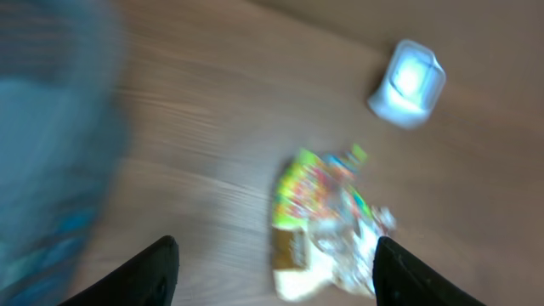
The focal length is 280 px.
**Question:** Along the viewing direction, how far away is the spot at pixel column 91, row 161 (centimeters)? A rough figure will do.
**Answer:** 43 centimeters

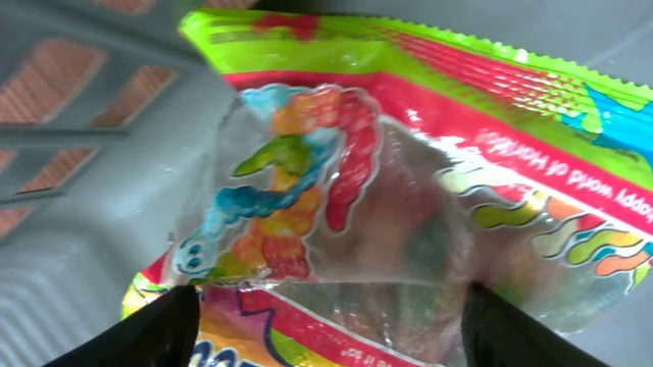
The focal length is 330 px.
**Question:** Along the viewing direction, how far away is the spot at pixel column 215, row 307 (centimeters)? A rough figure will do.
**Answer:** 9 centimeters

